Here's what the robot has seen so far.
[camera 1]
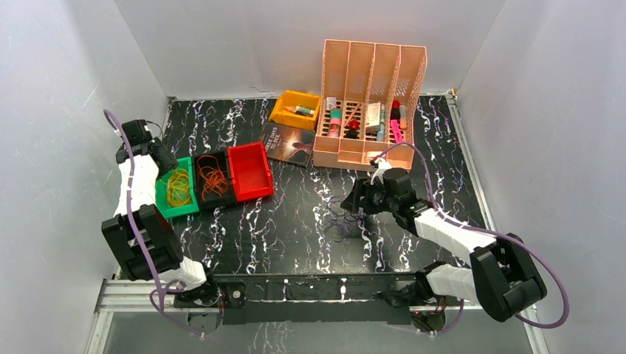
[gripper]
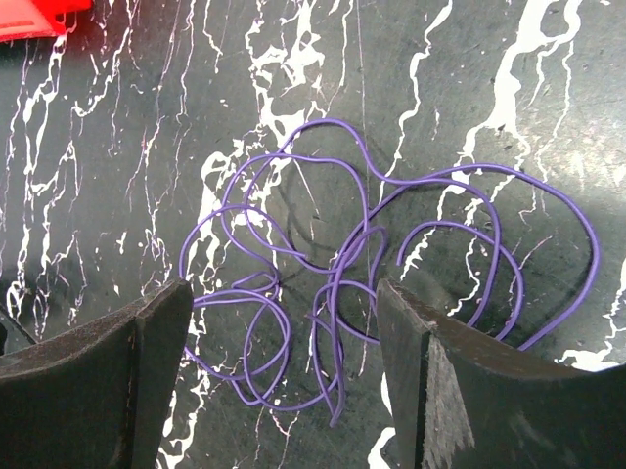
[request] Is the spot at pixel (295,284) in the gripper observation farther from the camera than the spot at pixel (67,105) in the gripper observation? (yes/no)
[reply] no
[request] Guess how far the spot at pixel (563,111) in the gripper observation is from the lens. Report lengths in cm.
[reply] about 15.3 cm
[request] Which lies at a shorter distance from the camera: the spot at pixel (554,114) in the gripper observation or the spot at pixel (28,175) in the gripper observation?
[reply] the spot at pixel (554,114) in the gripper observation
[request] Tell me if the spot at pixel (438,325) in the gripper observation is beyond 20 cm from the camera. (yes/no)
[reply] no
